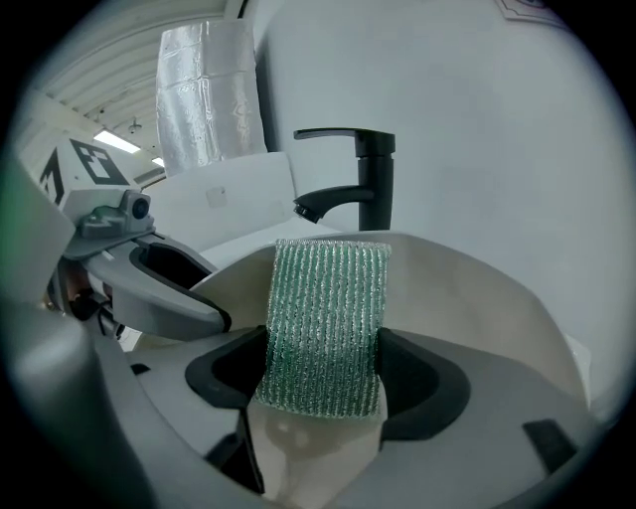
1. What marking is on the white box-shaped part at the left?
Black and white square markers
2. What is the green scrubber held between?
The gripper's jaws
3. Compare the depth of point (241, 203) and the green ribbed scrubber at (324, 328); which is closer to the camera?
green ribbed scrubber at (324, 328)
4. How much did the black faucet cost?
I can't tell the faucet's price from the photo.
